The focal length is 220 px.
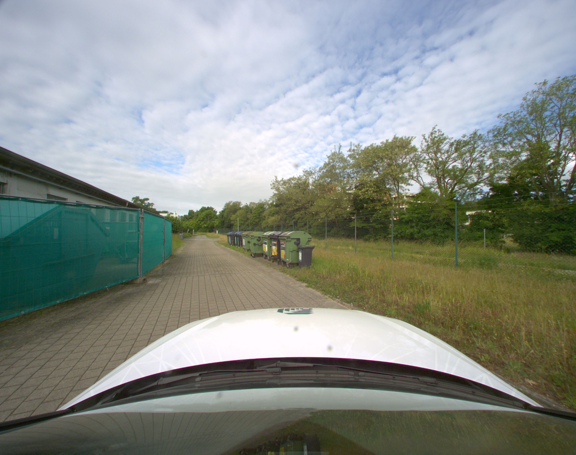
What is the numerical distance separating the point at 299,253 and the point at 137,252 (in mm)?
4842

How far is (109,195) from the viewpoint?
49.1 ft

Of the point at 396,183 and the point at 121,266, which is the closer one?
the point at 121,266

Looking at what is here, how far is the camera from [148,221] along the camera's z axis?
6513 mm

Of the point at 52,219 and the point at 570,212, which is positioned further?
the point at 570,212

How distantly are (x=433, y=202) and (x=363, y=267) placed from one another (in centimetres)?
1666

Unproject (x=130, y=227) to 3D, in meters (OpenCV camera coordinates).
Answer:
(-4.12, 0.03, 5.49)

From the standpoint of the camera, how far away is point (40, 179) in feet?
29.1

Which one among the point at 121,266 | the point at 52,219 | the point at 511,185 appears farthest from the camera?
the point at 511,185

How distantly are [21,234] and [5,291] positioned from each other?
850 millimetres

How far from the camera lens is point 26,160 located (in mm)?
7782

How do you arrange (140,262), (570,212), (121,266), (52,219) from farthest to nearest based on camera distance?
(570,212)
(140,262)
(121,266)
(52,219)

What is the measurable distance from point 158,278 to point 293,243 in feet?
14.6

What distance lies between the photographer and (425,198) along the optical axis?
64.0ft

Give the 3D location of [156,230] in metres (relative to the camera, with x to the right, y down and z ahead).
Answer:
(-4.77, 0.13, 7.59)

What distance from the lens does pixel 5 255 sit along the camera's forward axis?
3219mm

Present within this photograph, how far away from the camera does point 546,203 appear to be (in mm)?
14414

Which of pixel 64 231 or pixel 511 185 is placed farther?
pixel 511 185

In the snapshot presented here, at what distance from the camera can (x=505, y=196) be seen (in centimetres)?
1841

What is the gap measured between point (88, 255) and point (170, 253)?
7479 mm

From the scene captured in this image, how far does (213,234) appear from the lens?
215 feet

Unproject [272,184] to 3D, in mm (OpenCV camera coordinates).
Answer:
(-4733, -9923, 52212)

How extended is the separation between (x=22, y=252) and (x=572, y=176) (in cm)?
2263
